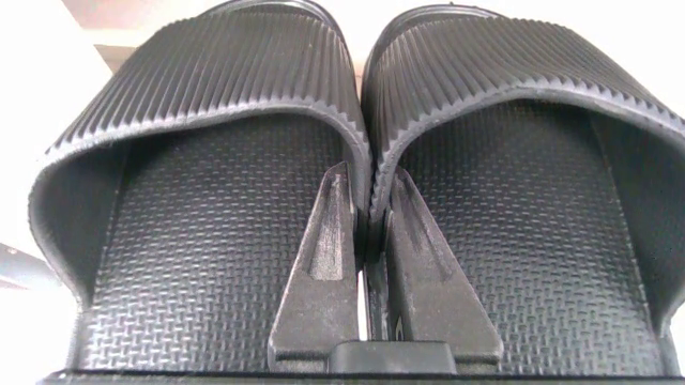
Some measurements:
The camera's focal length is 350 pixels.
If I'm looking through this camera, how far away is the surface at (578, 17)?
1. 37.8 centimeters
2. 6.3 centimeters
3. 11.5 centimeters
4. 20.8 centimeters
1

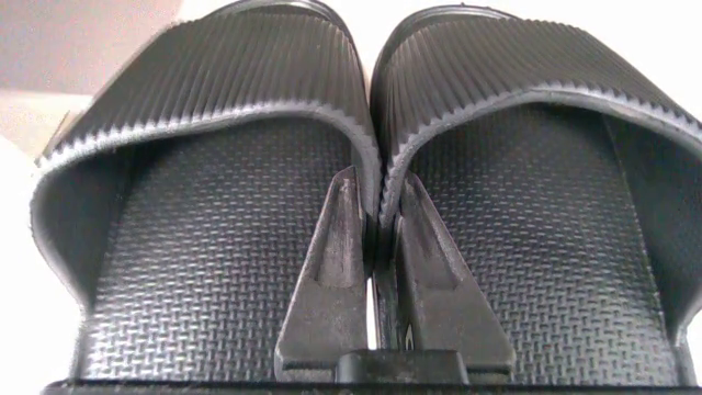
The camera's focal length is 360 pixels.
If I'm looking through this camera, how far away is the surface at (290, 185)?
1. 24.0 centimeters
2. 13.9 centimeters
2

